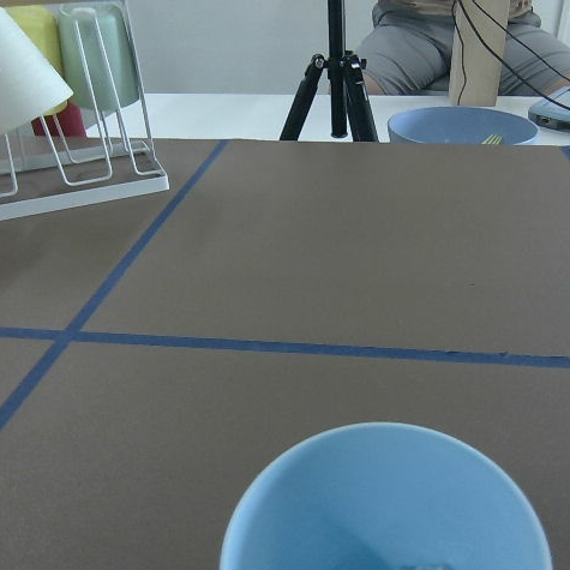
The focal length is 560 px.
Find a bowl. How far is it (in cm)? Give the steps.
Pixel: (442, 125)
Edge pixels: (388, 125), (535, 125)
Size in the image = 535 - 388 = 147 px
Actual size: about 19.6 cm
Distance from the camera = focal length * actual size / size in the image = 560 * 19.6 / 147 = 74.7 cm
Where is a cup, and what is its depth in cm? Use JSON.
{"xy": [10, 78], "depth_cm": 44.9}
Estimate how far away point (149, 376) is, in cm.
32.2
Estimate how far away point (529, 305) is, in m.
0.374
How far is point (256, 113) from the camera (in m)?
1.162
